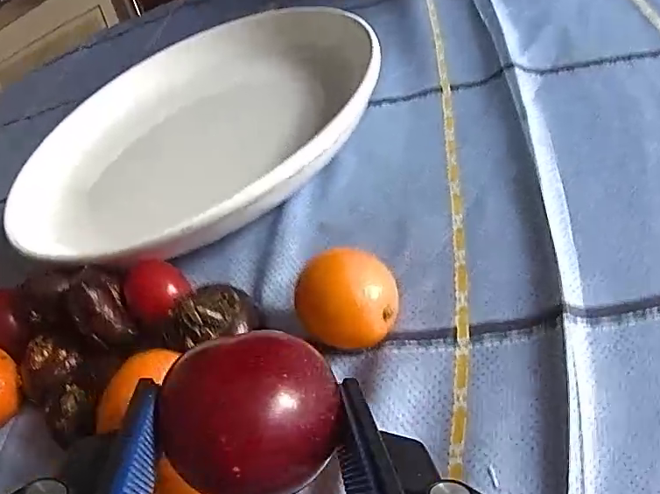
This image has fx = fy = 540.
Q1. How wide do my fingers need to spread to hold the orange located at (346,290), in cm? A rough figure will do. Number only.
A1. 4

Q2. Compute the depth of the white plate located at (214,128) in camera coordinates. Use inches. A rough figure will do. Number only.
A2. 14

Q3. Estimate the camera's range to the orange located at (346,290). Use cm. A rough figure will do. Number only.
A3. 19

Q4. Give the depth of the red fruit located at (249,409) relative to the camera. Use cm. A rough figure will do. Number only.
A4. 10

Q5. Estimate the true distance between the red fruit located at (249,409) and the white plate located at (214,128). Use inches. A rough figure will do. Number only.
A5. 11

